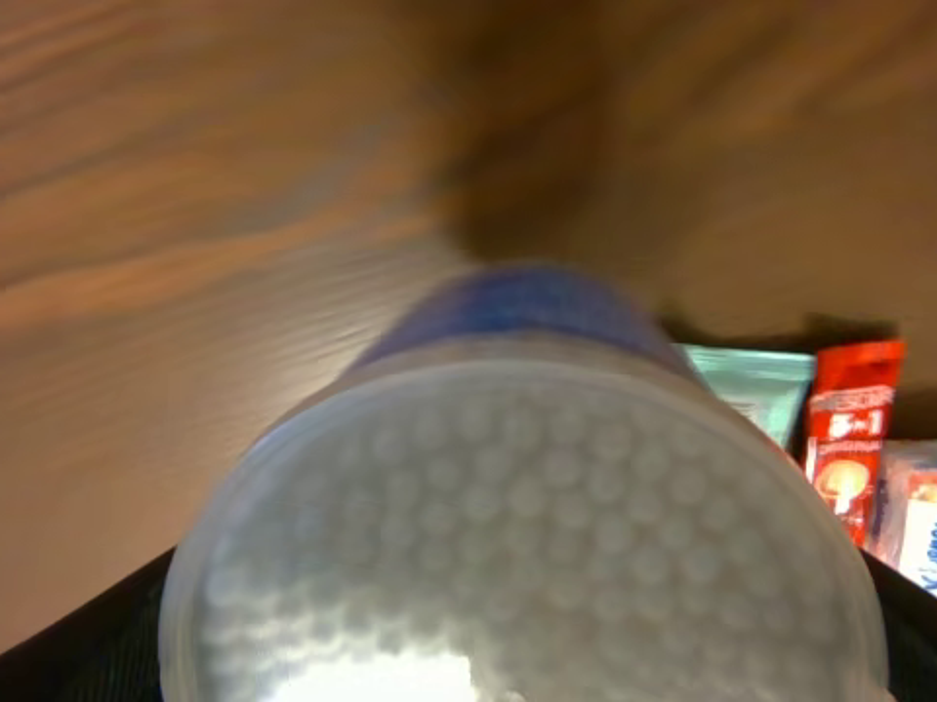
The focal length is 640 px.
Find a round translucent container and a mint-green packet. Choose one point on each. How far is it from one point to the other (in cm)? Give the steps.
Round translucent container: pixel (512, 527), depth ≈ 6.6 cm
Mint-green packet: pixel (760, 381), depth ≈ 21.4 cm
Gap in the image plane ≈ 8.7 cm
Depth gap = 21.4 - 6.6 = 14.8 cm
Total distance = √(gap in the image plane² + depth gap²) = √(8.7² + 14.8²) = 17.2 cm
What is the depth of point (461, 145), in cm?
19.0
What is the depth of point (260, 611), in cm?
6.9
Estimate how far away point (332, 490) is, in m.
0.07
